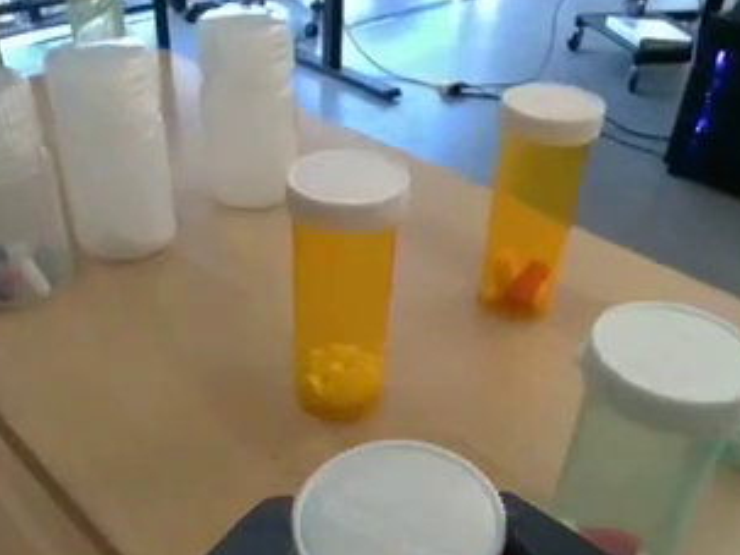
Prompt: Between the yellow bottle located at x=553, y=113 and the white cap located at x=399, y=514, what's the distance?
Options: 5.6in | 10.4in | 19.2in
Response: 5.6in

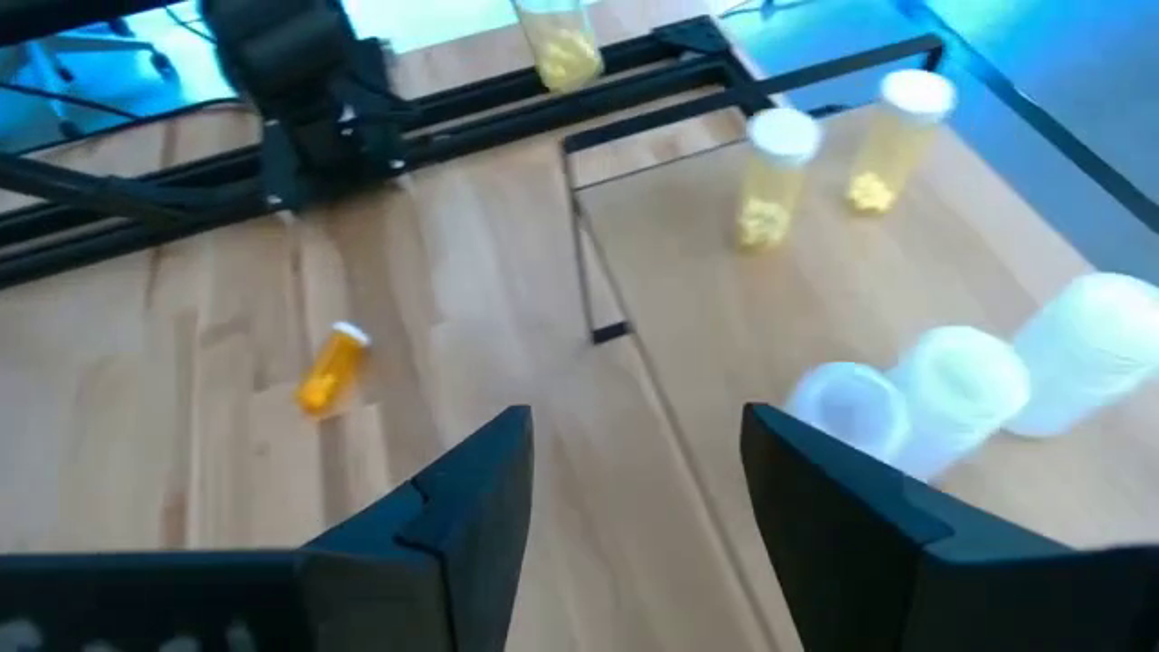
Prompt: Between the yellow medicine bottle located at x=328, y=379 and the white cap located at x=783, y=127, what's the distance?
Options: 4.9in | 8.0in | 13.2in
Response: 13.2in

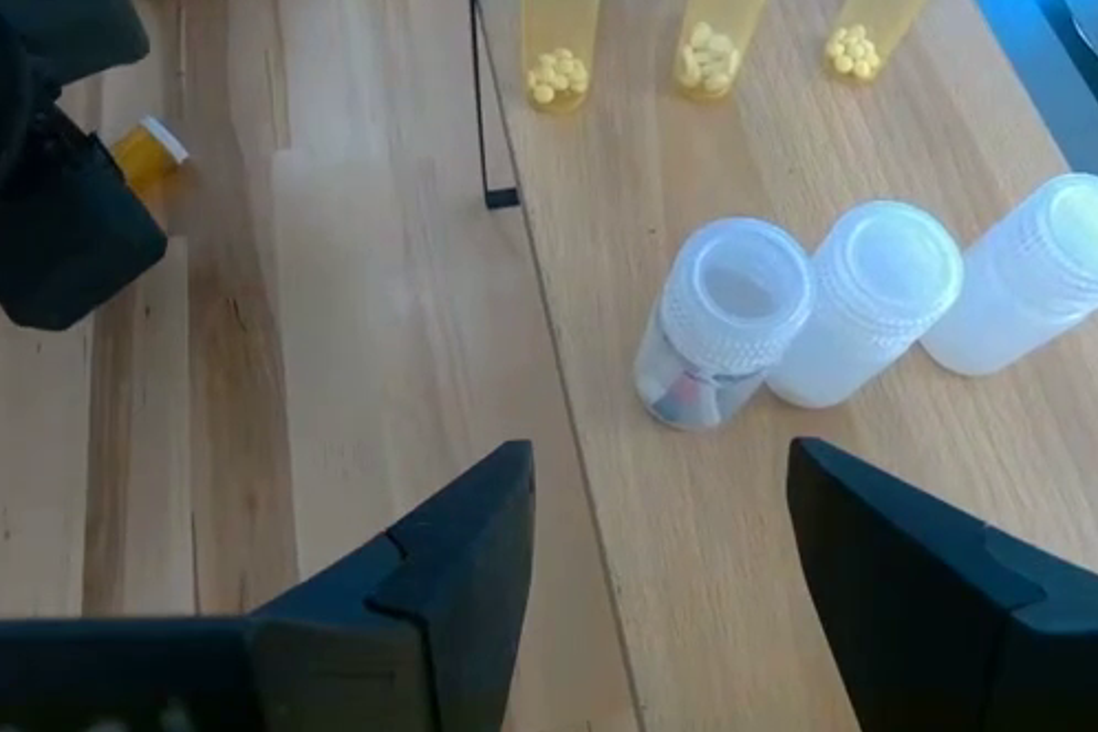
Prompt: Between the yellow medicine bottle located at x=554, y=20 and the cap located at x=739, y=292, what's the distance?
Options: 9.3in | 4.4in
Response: 4.4in

